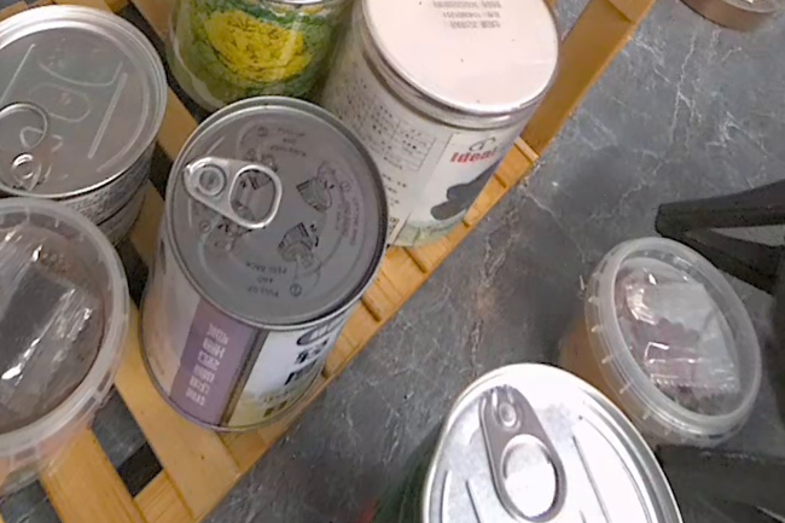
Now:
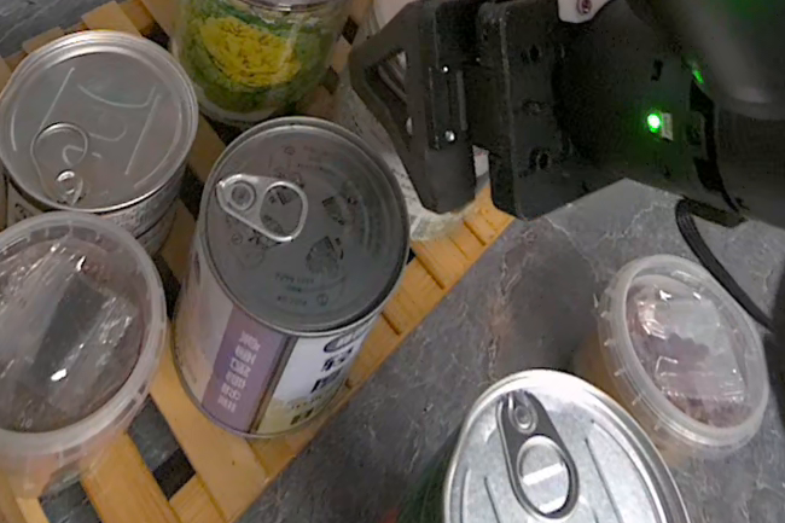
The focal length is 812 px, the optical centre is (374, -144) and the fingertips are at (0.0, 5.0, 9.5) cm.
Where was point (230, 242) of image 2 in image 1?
[197, 229]
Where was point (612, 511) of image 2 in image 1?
[601, 514]
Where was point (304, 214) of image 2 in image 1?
[277, 200]
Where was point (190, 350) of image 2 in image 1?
[157, 342]
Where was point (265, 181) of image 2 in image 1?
[235, 165]
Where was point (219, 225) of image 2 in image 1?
[186, 211]
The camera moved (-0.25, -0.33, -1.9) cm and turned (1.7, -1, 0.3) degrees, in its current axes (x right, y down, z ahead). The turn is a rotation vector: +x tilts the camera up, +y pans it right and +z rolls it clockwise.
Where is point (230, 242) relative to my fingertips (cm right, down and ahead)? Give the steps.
Same point in image 1: (197, 229)
Lens distortion: small
With the camera's turn undone = (197, 229) rotated by (-1.7, 1, -0.3) degrees = (211, 258)
Parallax in x = 211 − 230 = -19 px
Pixels from centre = 211 − 374 = -163 px
Depth = (focal length × move right − pixels from centre × move ahead) ÷ parallax = (812 × (-0.25) − (-163) × (-1.9)) ÷ (-19) = (-203 − 309.7) ÷ (-19) = -512.7 ÷ (-19) = 27.0 cm
Right of the camera ≈ -4.8 cm
Down from the camera ≈ 12.1 cm
From the fingertips = (right, down, depth) − fingertips = (-4.8, 12.1, 27.0) − (0.0, 5.0, 9.5) = (-4.8, 7.1, 17.5) cm
Would the fingertips close on that exact spot? no
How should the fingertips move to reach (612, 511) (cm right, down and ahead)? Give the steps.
Same point in image 1: (601, 514)
Lens distortion: small
With the camera's turn undone = (601, 514) rotated by (-1.7, 1, -0.3) degrees = (626, 557)
Parallax in y = 557 − 511 = 46 px
Pixels from centre = 557 − (-144) = 701 px
Depth = (focal length × move down − pixels from centre × move ahead) ÷ parallax = (812 × (-0.33) − 701 × (-1.9)) ÷ 46 = (-267.96 − (-1331.9)) ÷ 46 = 1063.94 ÷ 46 = 23.1 cm
Right of the camera ≈ 6.8 cm
Down from the camera ≈ 17.5 cm
From the fingertips = (right, down, depth) − fingertips = (6.8, 17.5, 23.1) − (0.0, 5.0, 9.5) = (6.8, 12.5, 13.6) cm
Would the fingertips close on that exact spot? no
